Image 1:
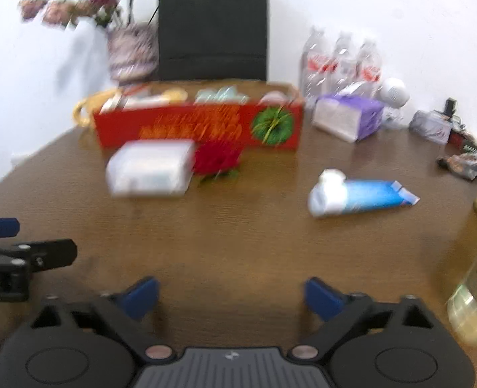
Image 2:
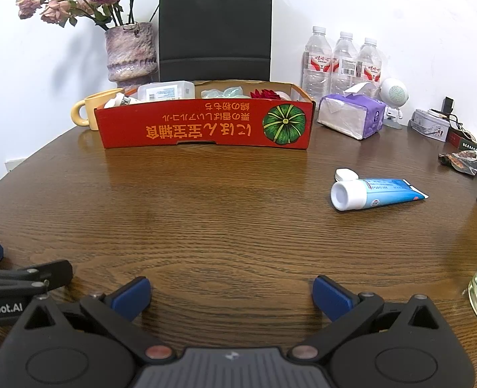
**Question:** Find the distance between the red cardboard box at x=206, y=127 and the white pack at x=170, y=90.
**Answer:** My estimate is 3.8 inches.

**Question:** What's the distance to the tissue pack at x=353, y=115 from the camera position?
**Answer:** 15.6 inches or so.

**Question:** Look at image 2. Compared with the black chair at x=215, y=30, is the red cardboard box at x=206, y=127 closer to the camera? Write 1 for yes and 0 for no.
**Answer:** 1

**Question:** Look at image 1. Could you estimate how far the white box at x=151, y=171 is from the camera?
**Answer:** Looks like 9.1 inches.

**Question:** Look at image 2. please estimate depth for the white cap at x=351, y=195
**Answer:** The depth is 7.9 inches.

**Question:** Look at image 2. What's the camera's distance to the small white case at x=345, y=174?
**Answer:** It's roughly 10.5 inches from the lens.

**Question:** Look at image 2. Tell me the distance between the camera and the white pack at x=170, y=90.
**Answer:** It's 14.1 inches away.

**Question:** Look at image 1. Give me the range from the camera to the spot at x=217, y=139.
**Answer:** Estimated at 13.8 inches.

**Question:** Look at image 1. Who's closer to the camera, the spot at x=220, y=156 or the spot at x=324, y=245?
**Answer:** Closer: the spot at x=324, y=245

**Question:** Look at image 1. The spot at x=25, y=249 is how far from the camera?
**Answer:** Approximately 3.6 inches.

